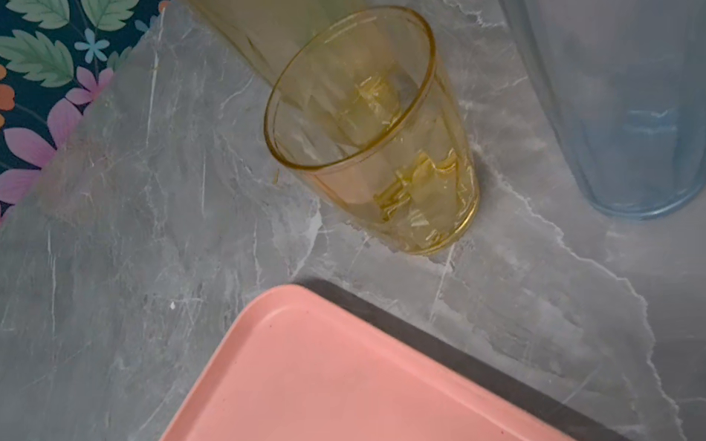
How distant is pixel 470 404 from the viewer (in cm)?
21.2

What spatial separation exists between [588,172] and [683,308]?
6.7 cm

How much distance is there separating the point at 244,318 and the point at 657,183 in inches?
8.91

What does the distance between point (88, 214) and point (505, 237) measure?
1.255ft

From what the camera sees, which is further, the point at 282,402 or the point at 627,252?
the point at 282,402

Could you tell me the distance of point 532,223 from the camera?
0.806ft

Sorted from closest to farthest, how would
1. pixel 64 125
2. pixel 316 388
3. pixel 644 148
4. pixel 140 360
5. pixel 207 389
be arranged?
1. pixel 644 148
2. pixel 316 388
3. pixel 207 389
4. pixel 140 360
5. pixel 64 125

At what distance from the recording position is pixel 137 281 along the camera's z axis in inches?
15.58

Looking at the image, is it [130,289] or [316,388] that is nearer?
[316,388]

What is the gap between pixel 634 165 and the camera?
7.21 inches

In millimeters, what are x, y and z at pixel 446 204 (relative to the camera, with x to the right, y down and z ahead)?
(47, -7, 242)

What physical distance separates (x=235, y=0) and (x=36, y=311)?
0.327 metres

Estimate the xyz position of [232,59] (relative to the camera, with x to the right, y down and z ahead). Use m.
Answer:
(-0.102, -0.133, 0.489)

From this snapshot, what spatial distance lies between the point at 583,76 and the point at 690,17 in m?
0.031

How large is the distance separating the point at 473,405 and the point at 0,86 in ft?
2.007

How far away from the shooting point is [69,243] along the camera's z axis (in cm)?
47.3

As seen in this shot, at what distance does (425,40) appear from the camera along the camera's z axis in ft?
0.698

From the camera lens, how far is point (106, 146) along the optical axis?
0.527 meters

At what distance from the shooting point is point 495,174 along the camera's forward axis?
272 mm

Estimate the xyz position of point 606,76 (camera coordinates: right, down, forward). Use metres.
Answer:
(0.078, -0.041, 0.149)

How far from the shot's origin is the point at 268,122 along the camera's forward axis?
237mm

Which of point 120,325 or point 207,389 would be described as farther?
point 120,325

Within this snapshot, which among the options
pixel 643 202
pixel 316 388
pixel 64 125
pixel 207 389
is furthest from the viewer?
pixel 64 125
